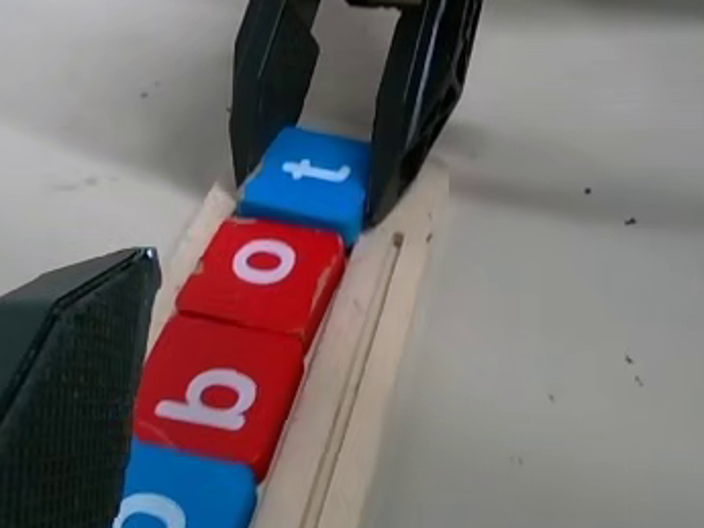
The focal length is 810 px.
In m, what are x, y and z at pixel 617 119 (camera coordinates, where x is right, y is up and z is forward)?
(0.080, 0.044, 0.237)

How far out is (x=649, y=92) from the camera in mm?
247

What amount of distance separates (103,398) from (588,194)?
0.162m

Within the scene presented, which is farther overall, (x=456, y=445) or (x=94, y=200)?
(x=94, y=200)

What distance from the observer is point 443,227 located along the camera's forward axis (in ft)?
0.684

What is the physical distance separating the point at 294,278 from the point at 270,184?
3.0 cm

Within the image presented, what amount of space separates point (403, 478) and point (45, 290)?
9.8 cm

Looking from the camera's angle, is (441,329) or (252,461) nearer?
(252,461)

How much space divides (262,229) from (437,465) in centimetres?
7.2

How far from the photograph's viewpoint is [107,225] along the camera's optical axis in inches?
8.44

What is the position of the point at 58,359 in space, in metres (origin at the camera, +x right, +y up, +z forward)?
(-0.026, -0.009, 0.073)

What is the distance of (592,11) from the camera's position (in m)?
0.282

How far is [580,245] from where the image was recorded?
203 millimetres

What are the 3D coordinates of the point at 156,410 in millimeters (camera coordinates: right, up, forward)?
(-40, -30, 166)

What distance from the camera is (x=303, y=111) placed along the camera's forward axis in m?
0.242

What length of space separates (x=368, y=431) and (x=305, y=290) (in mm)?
36

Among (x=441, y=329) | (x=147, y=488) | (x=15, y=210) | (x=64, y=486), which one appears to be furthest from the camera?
(x=15, y=210)

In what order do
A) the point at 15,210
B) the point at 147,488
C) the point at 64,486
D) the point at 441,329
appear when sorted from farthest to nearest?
the point at 15,210, the point at 441,329, the point at 147,488, the point at 64,486

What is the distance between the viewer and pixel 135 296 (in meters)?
0.096

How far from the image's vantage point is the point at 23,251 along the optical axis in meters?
0.209

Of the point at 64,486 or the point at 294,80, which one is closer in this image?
the point at 64,486

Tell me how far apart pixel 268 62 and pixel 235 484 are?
0.112 metres

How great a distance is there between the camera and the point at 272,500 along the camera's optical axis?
0.157 meters
